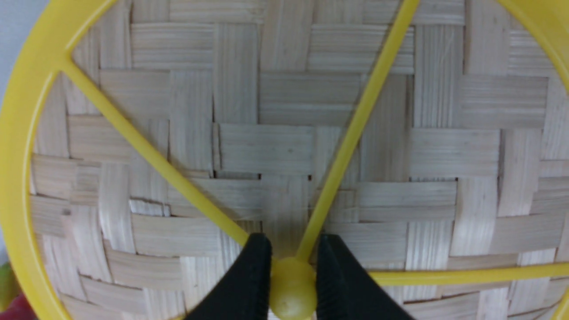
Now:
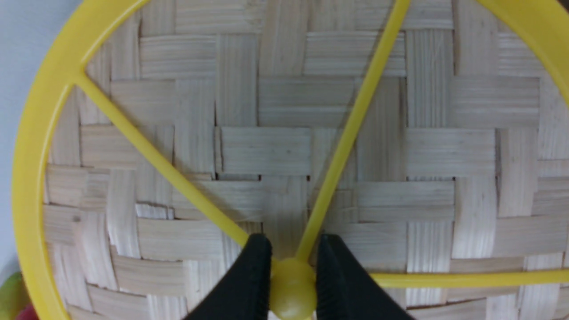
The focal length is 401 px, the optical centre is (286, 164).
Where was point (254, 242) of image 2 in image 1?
on the gripper
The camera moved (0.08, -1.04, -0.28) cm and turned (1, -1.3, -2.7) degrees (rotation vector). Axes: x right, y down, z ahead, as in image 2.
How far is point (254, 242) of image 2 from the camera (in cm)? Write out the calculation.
In image 1: it moves with the camera, so can't triangulate
Estimated depth ~ 10.7 cm
